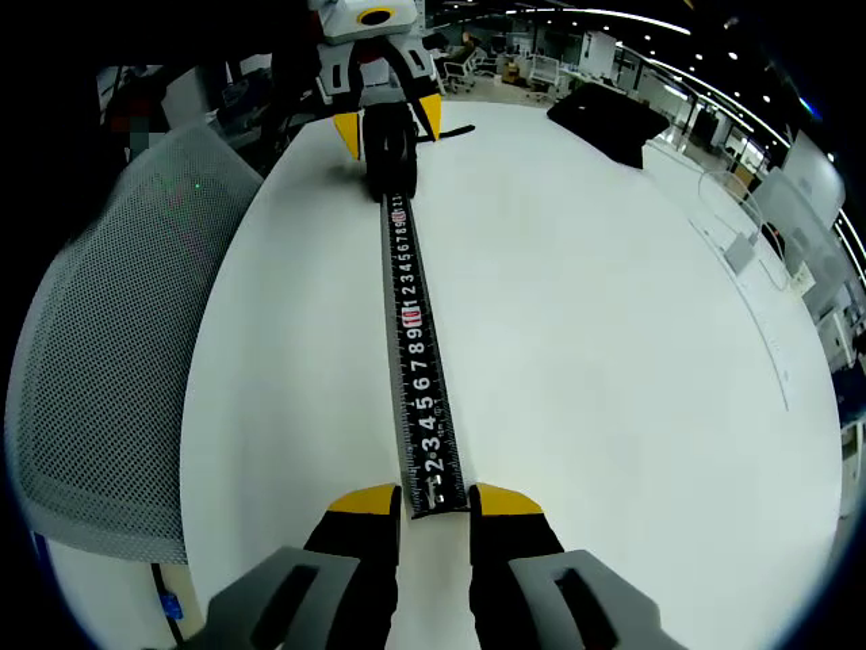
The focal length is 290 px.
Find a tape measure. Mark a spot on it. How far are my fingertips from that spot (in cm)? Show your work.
Where the fingertips would meet: at (444, 473), depth ≈ 12.5 cm
Tape measure: at (422, 412), depth ≈ 13.7 cm
Ahead = object depth - fingertip depth = 13.7 - 12.5 = 1.2 cm
Right of the fingertips ≈ -1.0 cm
Down from the fingertips ≈ -2.8 cm
Distance = √(ahead² + right² + down²) = √(1.2² + (-1.0)² + (-2.8)²) = 3.2 cm
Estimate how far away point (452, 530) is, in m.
0.115
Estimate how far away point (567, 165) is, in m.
0.267
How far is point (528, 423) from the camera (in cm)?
14.0
